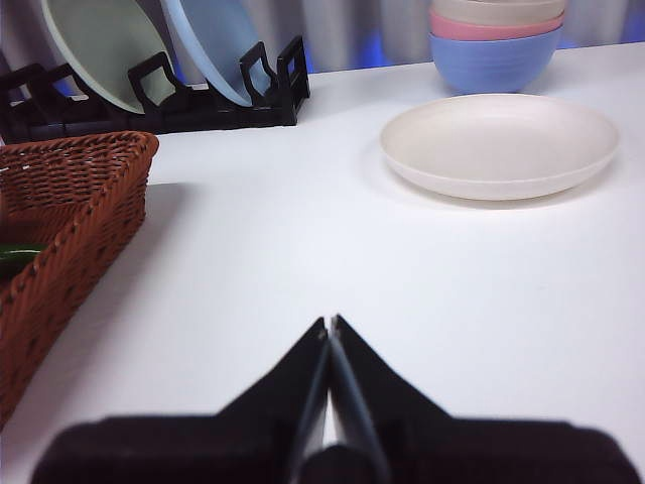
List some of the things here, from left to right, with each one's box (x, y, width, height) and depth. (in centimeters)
brown wicker basket: [0, 131, 158, 298]; 41.4 cm
black dish rack: [0, 36, 309, 108]; 63.8 cm
green vegetable: [0, 244, 45, 34]; 31.4 cm
gray curtain: [0, 0, 645, 84]; 74.5 cm
white plate: [41, 0, 133, 114]; 58.0 cm
light blue plate: [164, 0, 106, 106]; 57.9 cm
white plate: [381, 94, 239, 107]; 43.3 cm
pink bowl: [429, 8, 135, 32]; 50.8 cm
blue bowl: [430, 27, 132, 67]; 49.8 cm

